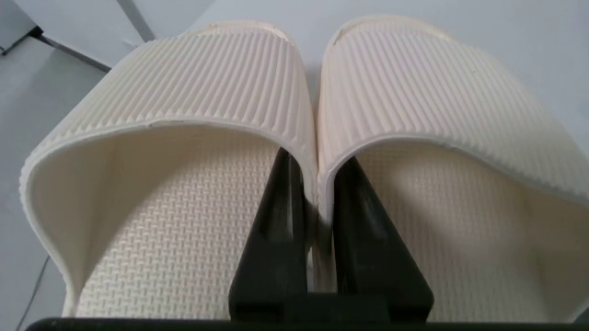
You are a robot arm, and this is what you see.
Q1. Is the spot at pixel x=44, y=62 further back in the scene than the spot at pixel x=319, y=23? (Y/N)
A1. Y

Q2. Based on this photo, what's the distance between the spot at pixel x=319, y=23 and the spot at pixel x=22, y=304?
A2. 5 feet

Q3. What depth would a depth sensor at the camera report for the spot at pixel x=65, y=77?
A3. 5 feet

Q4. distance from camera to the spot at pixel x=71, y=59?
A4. 5 feet

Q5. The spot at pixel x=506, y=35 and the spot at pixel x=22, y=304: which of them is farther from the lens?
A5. the spot at pixel x=22, y=304

